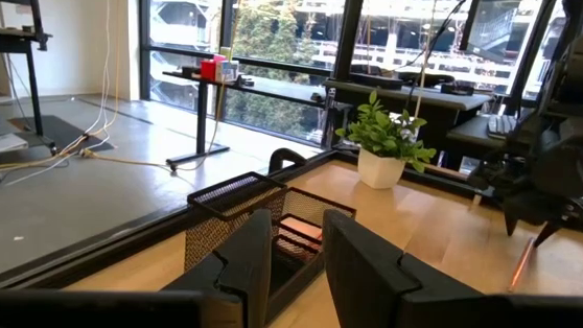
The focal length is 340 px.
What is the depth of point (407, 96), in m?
1.006
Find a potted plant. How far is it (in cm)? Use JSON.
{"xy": [383, 134], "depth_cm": 60.9}
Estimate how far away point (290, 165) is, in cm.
69.6
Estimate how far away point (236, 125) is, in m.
3.904
